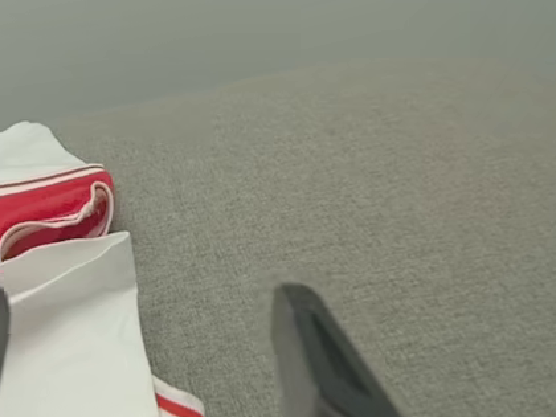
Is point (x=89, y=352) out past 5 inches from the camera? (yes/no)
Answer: yes
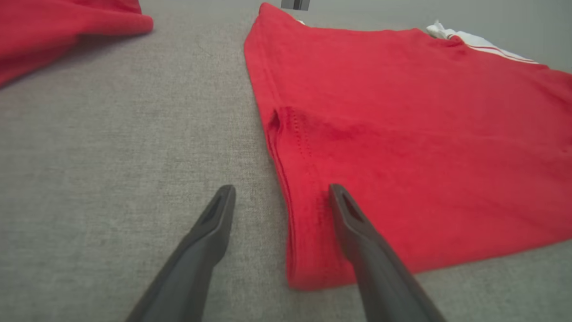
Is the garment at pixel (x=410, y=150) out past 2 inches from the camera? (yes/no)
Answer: yes
